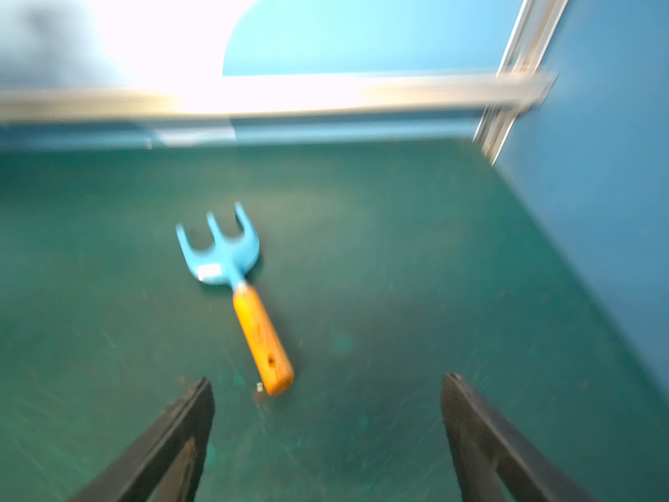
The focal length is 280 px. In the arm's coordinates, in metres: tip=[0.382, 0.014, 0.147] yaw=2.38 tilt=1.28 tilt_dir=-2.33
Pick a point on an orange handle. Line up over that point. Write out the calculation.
Orange handle: pixel (268, 352)
Where the gripper would land: (323, 473)
Error right in the image ≈ -0.043 m
Error up in the image ≈ 0.067 m
Image right, in the arm's axes = (cos(yaw), sin(yaw)) = (cos(2.38), sin(2.38)) = (-0.724, 0.690)
Image up, in the arm's axes = (-sin(yaw), cos(yaw)) = (-0.690, -0.724)
Move = error right × image right + error up × image up = -0.043 × (-0.724, 0.690) + 0.067 × (-0.690, -0.724) = (-0.015, -0.078) m
Target = tip + move = (0.382, 0.014) + (-0.015, -0.078) = (0.367, -0.064) m
Length of the move = √((-0.015)² + (-0.078)²) = 0.079 m
Lined up already (within 0.02 m)? 0.079 ≥ 0.02, so no
